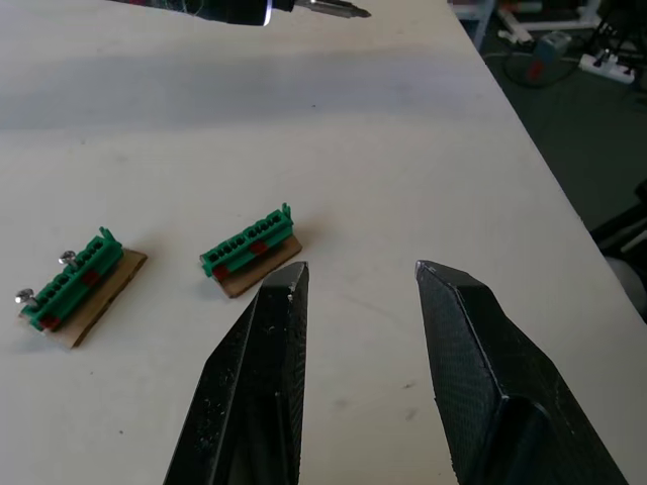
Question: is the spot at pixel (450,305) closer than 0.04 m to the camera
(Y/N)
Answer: N

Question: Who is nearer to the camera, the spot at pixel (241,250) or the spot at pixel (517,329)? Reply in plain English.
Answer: Of the two, the spot at pixel (241,250) and the spot at pixel (517,329), the one nearest the camera is the spot at pixel (517,329).

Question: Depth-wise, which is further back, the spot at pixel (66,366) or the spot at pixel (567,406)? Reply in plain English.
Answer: For the spot at pixel (66,366) versus the spot at pixel (567,406), the deeper object is the spot at pixel (66,366).

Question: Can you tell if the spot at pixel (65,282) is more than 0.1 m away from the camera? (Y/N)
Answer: Y

